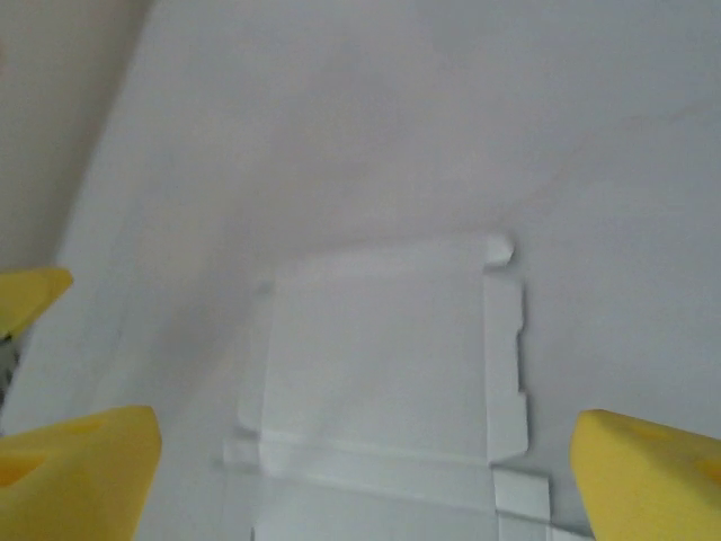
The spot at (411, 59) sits 39 cm from the camera.
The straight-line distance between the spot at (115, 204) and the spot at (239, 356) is 32 cm.
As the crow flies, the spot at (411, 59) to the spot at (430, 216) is 15 cm.
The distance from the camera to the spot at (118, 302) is 52 cm.
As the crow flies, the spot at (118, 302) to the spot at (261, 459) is 28 cm.
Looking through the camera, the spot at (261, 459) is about 37 cm away.
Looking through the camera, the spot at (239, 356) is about 41 cm away.
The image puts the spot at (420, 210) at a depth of 35 cm.
